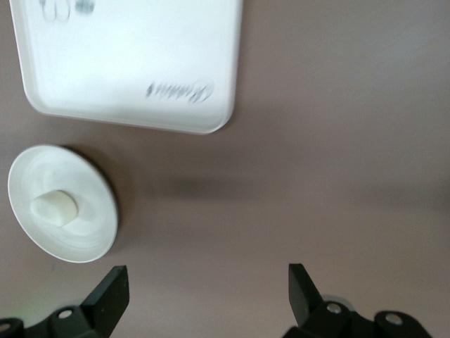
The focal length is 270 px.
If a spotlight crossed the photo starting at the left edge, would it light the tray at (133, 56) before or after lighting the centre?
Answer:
before
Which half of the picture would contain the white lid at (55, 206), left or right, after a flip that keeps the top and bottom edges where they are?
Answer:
right
